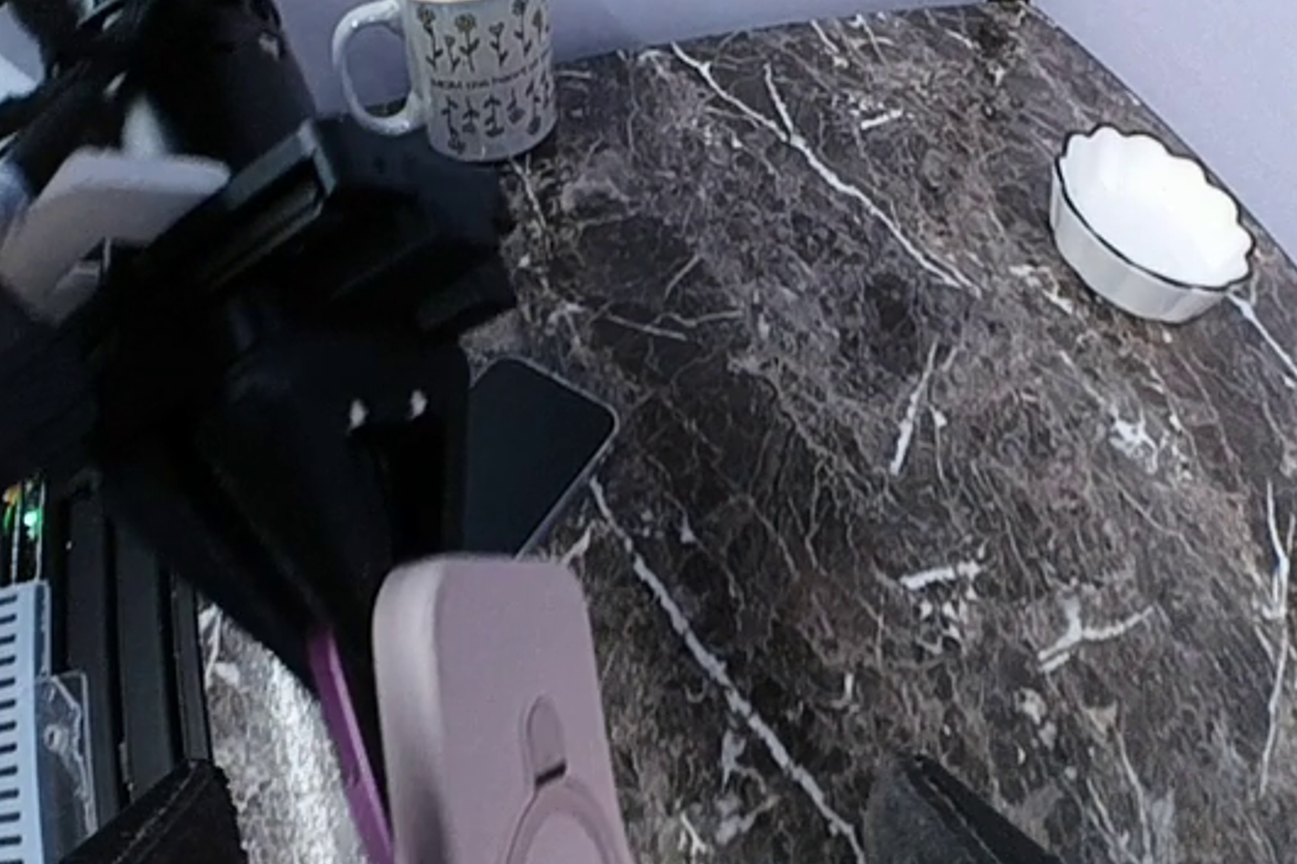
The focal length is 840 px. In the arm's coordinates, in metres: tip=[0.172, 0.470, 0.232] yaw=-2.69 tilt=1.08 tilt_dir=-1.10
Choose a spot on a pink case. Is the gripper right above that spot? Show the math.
Pink case: pixel (512, 852)
Where the gripper would land: (569, 855)
Gap right in the image: about -0.009 m
Gap up in the image: about -0.001 m
Image right, in the arm's axes = (cos(yaw), sin(yaw)) = (cos(-2.69), sin(-2.69)) = (-0.900, -0.436)
Image up, in the arm's axes = (-sin(yaw), cos(yaw)) = (0.436, -0.900)
Move = gap right * image right + gap up * image up = -0.009 * (-0.900, -0.436) + (-0.001) * (0.436, -0.900) = (0.008, 0.005) m
Goal = tip + move = (0.172, 0.470) + (0.008, 0.005) = (0.180, 0.475) m
Distance to move = sqrt(0.008^2 + 0.005^2) = 0.009 m
Lined up (within 0.02 m)? 0.009 < 0.02, so yes
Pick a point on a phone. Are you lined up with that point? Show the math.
Phone: pixel (539, 434)
Where the gripper would land: (569, 855)
Gap right in the image: about -0.016 m
Gap up in the image: about 0.193 m
Image right, in the arm's axes = (cos(yaw), sin(yaw)) = (cos(-2.69), sin(-2.69)) = (-0.900, -0.436)
Image up, in the arm's axes = (-sin(yaw), cos(yaw)) = (0.436, -0.900)
Move = gap right * image right + gap up * image up = -0.016 * (-0.900, -0.436) + 0.193 * (0.436, -0.900) = (0.099, -0.167) m
Goal = tip + move = (0.172, 0.470) + (0.099, -0.167) = (0.271, 0.303) m
Distance to move = sqrt(0.099^2 + (-0.167)^2) = 0.194 m
Lined up (within 0.02 m)? 0.194 >= 0.02, so no
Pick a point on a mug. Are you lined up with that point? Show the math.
Mug: pixel (446, 13)
Where the gripper would land: (569, 855)
Gap right in the image: about -0.061 m
Gap up in the image: about 0.389 m
Image right, in the arm's axes = (cos(yaw), sin(yaw)) = (cos(-2.69), sin(-2.69)) = (-0.900, -0.436)
Image up, in the arm's axes = (-sin(yaw), cos(yaw)) = (0.436, -0.900)
Move = gap right * image right + gap up * image up = -0.061 * (-0.900, -0.436) + 0.389 * (0.436, -0.900) = (0.225, -0.324) m
Goal = tip + move = (0.172, 0.470) + (0.225, -0.324) = (0.397, 0.146) m
Distance to move = sqrt(0.225^2 + (-0.324)^2) = 0.394 m
Lined up (within 0.02 m)? 0.394 >= 0.02, so no
